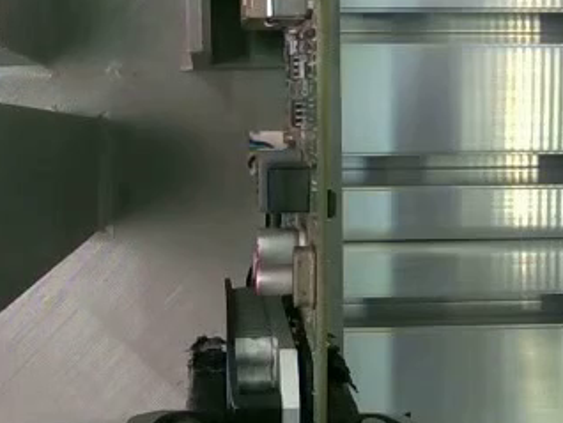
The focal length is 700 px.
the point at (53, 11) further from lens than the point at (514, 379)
No
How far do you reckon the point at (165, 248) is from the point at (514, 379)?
About 10.7 cm
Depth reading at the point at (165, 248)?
About 19.0 cm
